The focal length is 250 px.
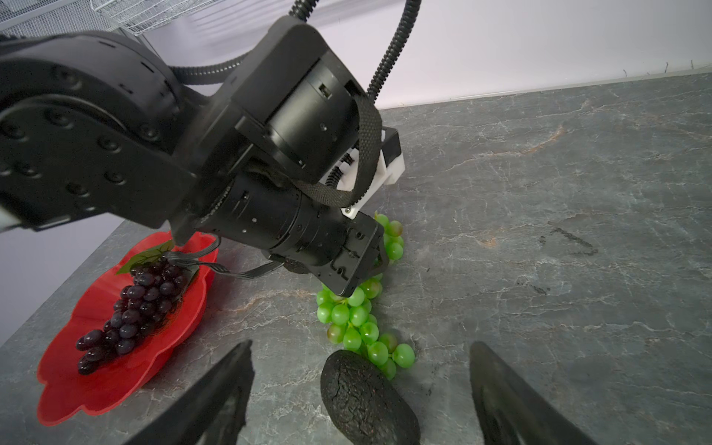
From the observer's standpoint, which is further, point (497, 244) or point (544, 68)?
point (544, 68)

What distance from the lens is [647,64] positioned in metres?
0.392

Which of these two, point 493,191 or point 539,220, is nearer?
point 539,220

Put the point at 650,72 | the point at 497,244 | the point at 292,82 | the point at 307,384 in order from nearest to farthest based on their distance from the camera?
the point at 292,82 → the point at 307,384 → the point at 497,244 → the point at 650,72

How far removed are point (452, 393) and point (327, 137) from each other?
0.228 metres

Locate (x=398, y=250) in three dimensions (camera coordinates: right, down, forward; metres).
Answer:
(0.045, 0.039, 0.287)

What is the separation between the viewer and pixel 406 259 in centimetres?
31.2

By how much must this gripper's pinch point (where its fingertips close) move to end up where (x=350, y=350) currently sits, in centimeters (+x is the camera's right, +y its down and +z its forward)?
(-0.8, 7.2, 14.4)

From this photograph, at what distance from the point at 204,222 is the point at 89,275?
0.605 meters

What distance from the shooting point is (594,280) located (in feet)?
0.783

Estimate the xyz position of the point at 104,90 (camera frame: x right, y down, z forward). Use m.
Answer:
(-0.098, -0.044, 0.095)

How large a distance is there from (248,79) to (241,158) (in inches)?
1.43

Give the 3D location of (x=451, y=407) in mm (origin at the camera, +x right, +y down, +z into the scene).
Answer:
(79, 156, 215)

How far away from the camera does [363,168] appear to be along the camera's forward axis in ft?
0.466

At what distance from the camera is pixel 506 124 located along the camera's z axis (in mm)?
404

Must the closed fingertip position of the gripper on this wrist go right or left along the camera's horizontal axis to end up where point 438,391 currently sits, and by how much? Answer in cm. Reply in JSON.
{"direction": "right", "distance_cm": 7.2}

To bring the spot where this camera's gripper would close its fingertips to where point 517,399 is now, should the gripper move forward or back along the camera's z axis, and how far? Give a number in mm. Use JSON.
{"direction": "back", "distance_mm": 28}

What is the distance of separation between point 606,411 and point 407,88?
1.726 feet

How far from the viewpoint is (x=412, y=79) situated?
1.692 feet

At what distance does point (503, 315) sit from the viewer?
24.4 centimetres

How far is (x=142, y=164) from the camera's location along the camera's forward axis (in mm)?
104

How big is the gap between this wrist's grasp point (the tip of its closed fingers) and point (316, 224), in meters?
0.106

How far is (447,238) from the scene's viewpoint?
0.312m

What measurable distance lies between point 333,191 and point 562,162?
33.4 cm

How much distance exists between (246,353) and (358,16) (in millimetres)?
554

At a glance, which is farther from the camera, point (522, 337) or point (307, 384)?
point (307, 384)

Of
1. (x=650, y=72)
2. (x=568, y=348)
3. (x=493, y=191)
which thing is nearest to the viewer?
(x=568, y=348)
